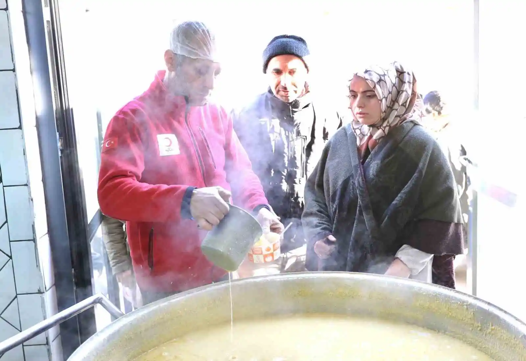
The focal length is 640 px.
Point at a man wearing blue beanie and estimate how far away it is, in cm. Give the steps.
Position in the image: (287, 138)
Edge pixels: (283, 35), (289, 270)
Size in the image = sqrt((289 - 283)^2 + (270 - 35)^2) = 235 px
Physical size: about 93.0 cm
Distance = focal length * physical size / size in the image = 640 * 93.0 / 235 = 253.3 cm
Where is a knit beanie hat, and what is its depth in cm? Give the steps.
Position in the image: (285, 49)
Edge pixels: (263, 53), (306, 44)
Size in the image = sqrt((306 - 263)^2 + (53 - 44)^2) = 44 px
Physical size: about 17.0 cm
Distance = focal length * physical size / size in the image = 640 * 17.0 / 44 = 247.3 cm
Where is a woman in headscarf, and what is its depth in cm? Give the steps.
Position in the image: (383, 187)
Edge pixels: (380, 272), (388, 65)
Size in the image = sqrt((388 - 380)^2 + (272 - 65)^2) = 207 px
Physical size: about 79.9 cm
Distance = focal length * physical size / size in the image = 640 * 79.9 / 207 = 247.0 cm
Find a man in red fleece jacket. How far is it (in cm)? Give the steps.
Position in the image: (176, 169)
Edge pixels: (168, 295), (186, 21)
Size in the image = sqrt((186 - 168)^2 + (295 - 21)^2) = 275 px
Physical size: about 105.5 cm
Distance = focal length * physical size / size in the image = 640 * 105.5 / 275 = 245.5 cm
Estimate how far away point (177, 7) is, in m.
2.422
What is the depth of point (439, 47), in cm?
244.7
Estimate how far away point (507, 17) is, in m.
2.455
